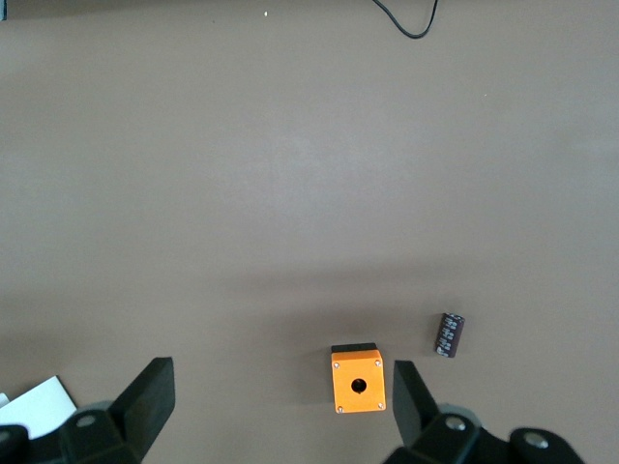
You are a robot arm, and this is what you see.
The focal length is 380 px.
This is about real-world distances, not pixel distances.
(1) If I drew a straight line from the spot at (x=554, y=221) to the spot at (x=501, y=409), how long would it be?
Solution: 307 mm.
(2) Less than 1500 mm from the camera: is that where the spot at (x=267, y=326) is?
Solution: Yes.
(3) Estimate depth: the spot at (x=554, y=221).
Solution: 567 mm.
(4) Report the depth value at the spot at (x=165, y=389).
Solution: 144 mm.
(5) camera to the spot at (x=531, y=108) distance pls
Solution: 556 mm.
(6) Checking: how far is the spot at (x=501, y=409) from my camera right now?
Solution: 591 mm.
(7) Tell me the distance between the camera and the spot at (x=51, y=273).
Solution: 598 mm.
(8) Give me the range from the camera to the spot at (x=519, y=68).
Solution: 553 mm.
